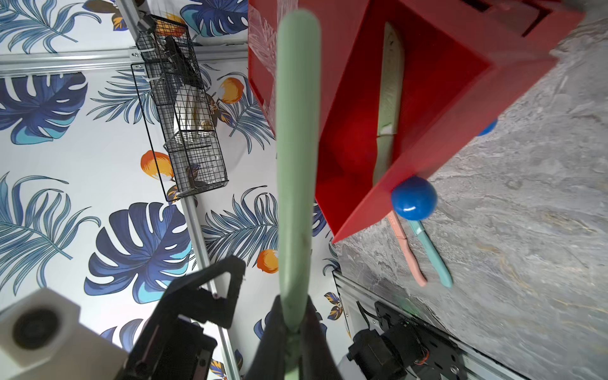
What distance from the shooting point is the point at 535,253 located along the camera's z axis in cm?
24.5

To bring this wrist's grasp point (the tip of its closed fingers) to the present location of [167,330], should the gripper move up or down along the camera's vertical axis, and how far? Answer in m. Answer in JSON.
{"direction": "down", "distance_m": 0.061}

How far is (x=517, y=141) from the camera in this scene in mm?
237

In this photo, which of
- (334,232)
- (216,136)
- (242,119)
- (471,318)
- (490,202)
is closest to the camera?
(334,232)

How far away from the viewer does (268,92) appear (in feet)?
0.94

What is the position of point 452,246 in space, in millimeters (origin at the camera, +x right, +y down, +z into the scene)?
(247, 88, 332)

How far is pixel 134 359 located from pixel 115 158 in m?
0.56

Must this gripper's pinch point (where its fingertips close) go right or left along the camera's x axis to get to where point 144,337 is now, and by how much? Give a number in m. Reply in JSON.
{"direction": "left", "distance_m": 0.116}

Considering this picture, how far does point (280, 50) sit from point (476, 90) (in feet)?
0.27

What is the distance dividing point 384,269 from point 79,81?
87.3cm

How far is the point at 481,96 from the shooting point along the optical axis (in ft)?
0.31

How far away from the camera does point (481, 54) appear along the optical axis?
0.08 m

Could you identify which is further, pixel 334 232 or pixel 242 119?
pixel 242 119

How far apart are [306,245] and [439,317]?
1.475ft

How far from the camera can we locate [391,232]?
44.2cm

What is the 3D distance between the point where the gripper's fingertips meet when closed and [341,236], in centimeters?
13.6

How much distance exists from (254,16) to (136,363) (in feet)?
1.07

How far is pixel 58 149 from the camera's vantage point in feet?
1.69

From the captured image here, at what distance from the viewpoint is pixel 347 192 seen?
262 mm

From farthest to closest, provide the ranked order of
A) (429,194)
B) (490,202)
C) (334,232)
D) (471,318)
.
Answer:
(471,318), (490,202), (334,232), (429,194)

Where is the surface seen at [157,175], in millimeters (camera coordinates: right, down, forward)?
(-371, -27, 577)

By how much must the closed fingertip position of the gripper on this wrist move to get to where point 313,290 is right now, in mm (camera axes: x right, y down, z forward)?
(62, 271, 604)

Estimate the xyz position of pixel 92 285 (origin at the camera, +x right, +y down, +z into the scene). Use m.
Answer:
(-0.484, 0.224, 0.508)

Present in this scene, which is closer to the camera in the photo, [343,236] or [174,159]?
[343,236]

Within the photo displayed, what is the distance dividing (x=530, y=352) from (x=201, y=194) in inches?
26.92

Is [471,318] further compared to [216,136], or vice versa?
[216,136]

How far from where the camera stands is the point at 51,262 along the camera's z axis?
0.49 m
